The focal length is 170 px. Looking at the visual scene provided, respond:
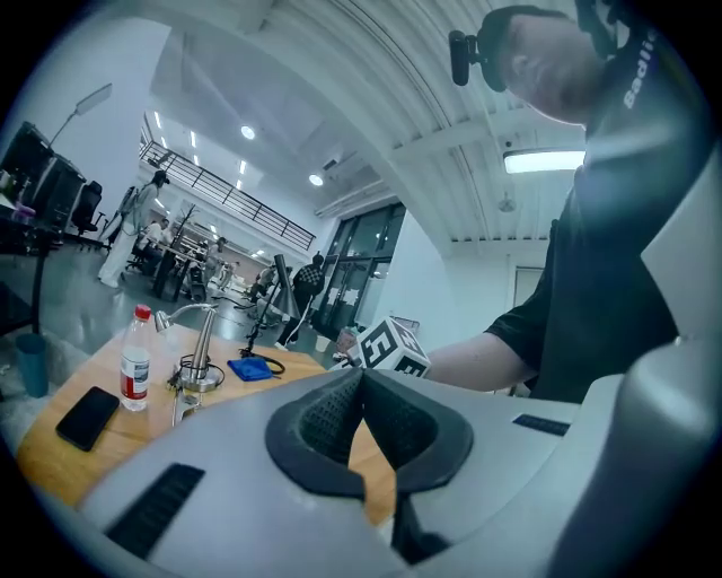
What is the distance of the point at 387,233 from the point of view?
4494 mm

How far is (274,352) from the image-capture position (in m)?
0.913

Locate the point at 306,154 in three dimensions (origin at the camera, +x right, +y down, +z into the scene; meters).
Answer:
(-1.515, -3.648, 3.848)

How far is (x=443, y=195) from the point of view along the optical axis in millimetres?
1932

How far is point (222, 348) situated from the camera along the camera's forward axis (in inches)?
25.36

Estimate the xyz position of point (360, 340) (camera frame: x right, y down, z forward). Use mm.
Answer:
(-2, 78, 241)

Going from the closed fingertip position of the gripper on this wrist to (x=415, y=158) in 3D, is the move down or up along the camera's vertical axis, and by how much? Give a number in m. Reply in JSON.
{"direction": "up", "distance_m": 1.391}

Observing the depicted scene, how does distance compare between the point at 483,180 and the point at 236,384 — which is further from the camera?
the point at 483,180

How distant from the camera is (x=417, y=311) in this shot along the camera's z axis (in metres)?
2.856

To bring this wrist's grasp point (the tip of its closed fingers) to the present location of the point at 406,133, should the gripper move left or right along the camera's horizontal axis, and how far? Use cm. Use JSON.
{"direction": "right", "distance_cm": 45.1}

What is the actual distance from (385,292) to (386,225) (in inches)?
87.01

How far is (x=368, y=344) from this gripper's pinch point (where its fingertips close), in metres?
0.116

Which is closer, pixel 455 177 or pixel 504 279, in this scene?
pixel 455 177

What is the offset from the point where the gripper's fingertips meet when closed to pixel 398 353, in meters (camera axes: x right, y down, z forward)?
(0.033, 0.020, 0.068)

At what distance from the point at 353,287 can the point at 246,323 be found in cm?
271.1

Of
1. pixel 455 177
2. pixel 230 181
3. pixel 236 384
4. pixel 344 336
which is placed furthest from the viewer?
pixel 230 181

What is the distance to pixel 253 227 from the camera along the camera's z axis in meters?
4.803

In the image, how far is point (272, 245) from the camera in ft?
17.708

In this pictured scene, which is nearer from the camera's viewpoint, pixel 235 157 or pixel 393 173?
pixel 393 173

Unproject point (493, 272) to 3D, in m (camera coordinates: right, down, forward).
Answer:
(2.037, -0.224, 2.245)

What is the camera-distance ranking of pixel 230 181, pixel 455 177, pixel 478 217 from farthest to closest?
pixel 230 181 > pixel 478 217 > pixel 455 177

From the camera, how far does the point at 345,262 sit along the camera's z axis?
518.8 centimetres

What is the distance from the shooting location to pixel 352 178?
440.0 cm

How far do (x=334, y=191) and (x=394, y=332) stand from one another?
19.505 feet

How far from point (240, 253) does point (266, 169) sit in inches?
111.57

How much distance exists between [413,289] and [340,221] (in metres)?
4.396

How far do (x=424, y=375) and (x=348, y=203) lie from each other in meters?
5.865
